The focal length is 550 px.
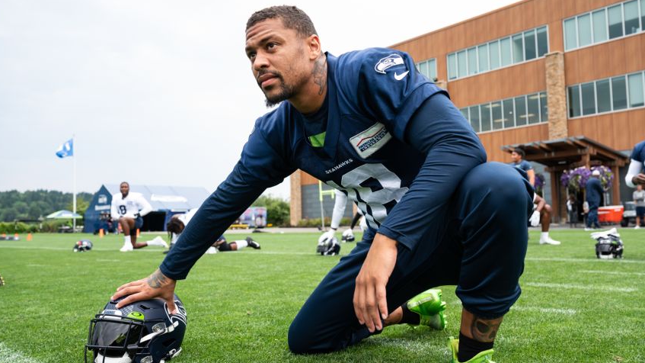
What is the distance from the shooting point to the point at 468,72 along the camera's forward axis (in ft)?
103

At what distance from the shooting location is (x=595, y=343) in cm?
278

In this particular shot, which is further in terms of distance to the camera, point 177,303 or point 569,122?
point 569,122

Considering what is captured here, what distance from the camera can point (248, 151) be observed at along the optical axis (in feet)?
8.76

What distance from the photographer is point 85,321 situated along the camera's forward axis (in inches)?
154

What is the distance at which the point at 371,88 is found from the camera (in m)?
2.26

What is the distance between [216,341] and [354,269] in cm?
95

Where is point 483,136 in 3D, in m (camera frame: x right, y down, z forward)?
(9.05, -2.49, 30.39)

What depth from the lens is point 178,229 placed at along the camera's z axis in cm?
1295

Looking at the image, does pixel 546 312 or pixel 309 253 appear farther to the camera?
pixel 309 253

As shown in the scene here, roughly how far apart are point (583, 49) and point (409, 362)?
27477 mm

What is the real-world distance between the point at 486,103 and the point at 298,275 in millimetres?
25948

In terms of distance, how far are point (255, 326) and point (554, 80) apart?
2682cm

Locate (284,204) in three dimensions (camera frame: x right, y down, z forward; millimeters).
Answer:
(-3413, 2104, 49825)

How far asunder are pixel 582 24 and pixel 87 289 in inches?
1060

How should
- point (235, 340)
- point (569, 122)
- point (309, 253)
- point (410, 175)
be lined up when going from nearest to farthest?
point (410, 175)
point (235, 340)
point (309, 253)
point (569, 122)

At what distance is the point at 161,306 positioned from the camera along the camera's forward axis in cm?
271

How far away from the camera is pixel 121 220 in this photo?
14383mm

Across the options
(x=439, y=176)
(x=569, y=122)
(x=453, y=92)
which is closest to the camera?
(x=439, y=176)

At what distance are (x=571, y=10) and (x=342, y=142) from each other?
2826cm

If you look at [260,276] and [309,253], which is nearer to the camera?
[260,276]

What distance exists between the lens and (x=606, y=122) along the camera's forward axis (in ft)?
82.6

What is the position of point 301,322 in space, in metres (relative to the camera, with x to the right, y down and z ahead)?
(-0.11, 0.71, 2.76)
